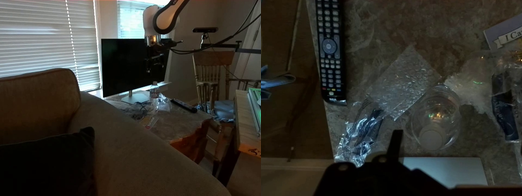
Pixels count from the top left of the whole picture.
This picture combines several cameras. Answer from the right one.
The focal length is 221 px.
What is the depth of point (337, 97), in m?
0.427
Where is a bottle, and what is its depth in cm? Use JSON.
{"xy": [436, 119], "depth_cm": 26.0}
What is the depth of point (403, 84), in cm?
41.5
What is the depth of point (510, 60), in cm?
30.8
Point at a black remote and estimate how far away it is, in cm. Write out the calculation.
Location: (329, 47)
Edges: (318, 52), (343, 51)
Size in pixels = √((343 − 318)² + (52 − 51)²) = 25 px
Actual size ≈ 4.6 cm
Distance = focal length × actual size / size in pixels = 221 × 4.6 / 25 = 40.7 cm
